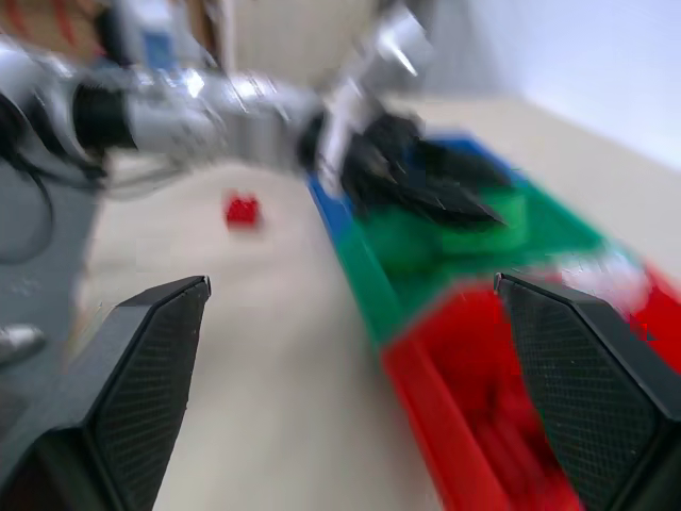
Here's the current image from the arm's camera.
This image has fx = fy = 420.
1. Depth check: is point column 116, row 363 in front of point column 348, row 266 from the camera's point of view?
yes
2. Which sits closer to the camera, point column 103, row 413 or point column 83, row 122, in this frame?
Point column 103, row 413, it seems.
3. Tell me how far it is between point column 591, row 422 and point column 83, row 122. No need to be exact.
Best guess: 323 mm.
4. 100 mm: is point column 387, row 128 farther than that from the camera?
yes
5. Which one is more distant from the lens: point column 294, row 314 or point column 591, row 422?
Point column 294, row 314, by depth.
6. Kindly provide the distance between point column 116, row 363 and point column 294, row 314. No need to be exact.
Straight line: 261 mm.
